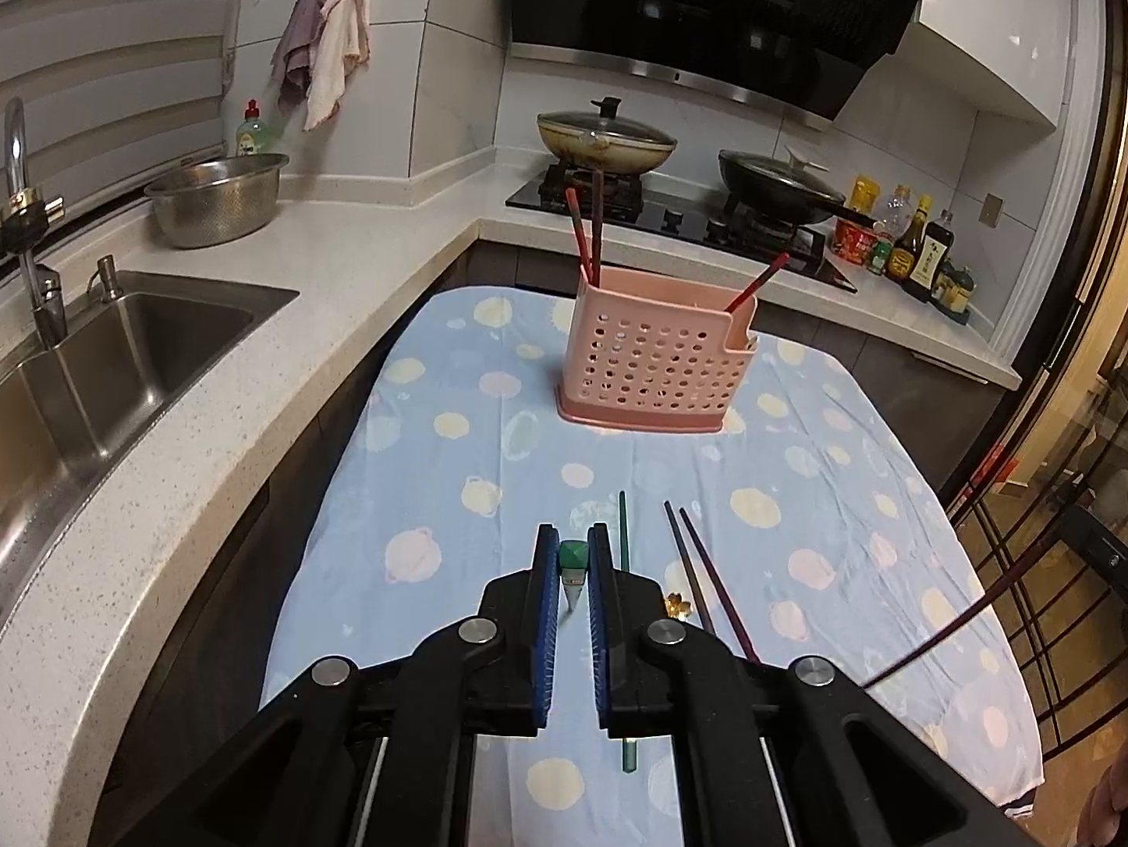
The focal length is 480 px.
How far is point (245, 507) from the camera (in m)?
0.30
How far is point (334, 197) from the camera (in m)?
0.77
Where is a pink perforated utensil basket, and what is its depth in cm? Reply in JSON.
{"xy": [659, 354], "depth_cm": 43.9}
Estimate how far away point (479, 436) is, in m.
0.44
